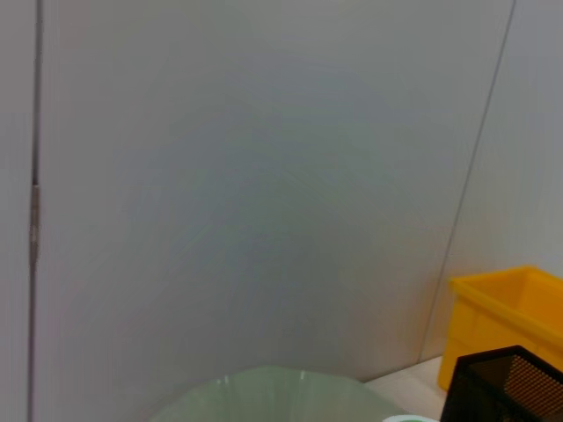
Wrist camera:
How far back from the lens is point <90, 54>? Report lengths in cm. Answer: 29.4
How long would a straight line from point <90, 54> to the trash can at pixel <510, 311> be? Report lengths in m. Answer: 0.388
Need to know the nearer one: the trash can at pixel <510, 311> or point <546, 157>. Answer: trash can at pixel <510, 311>
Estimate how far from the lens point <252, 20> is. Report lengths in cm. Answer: 34.1
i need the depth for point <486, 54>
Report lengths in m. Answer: 0.483
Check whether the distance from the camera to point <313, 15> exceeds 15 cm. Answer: yes
